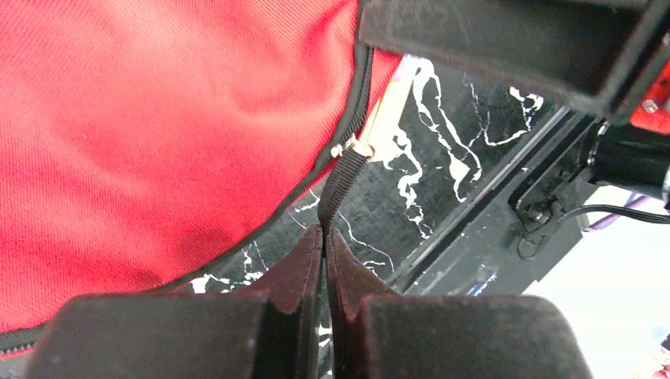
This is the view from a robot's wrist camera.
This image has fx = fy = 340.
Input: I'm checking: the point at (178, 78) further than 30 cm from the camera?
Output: no
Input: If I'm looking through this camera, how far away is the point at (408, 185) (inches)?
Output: Depth: 9.1 in.
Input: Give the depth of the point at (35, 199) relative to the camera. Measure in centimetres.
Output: Close to 15.3 cm.
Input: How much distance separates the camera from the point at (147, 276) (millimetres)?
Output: 185 mm.
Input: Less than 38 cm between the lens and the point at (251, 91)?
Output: yes
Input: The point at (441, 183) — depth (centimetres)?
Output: It's about 24.2 cm away.
